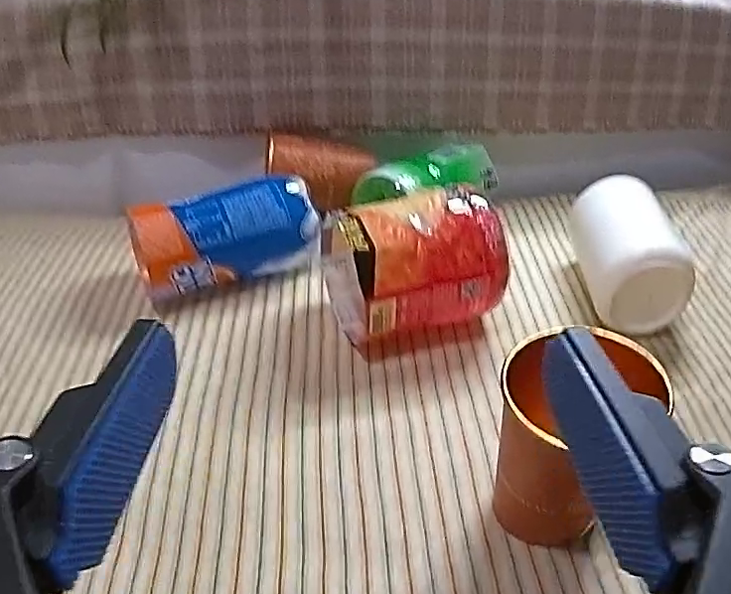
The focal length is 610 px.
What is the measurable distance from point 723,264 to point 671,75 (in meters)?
0.185

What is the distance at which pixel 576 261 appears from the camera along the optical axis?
44.7 cm

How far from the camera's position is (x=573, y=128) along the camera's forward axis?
505 millimetres

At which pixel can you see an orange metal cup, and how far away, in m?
[551, 469], 0.217 m

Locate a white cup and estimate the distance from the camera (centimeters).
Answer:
[634, 252], 34.5 centimeters

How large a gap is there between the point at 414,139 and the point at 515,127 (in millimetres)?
90

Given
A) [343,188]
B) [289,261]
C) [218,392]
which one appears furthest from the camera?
[343,188]

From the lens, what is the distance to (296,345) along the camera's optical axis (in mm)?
369

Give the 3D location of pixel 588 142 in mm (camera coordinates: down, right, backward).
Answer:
(-134, 204, -517)

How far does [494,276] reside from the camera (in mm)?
346

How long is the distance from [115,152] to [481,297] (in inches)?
12.87

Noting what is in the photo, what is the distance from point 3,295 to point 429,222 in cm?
29.9

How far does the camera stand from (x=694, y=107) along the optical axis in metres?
0.506

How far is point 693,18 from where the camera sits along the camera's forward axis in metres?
0.453

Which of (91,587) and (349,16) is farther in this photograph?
(349,16)

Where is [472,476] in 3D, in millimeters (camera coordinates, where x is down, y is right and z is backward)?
(90, 52, -293)

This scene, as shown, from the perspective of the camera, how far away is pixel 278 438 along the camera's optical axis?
1.014ft

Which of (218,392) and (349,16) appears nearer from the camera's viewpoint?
(218,392)

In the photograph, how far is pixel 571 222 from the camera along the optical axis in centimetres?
42.0

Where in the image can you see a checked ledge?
[353,54]
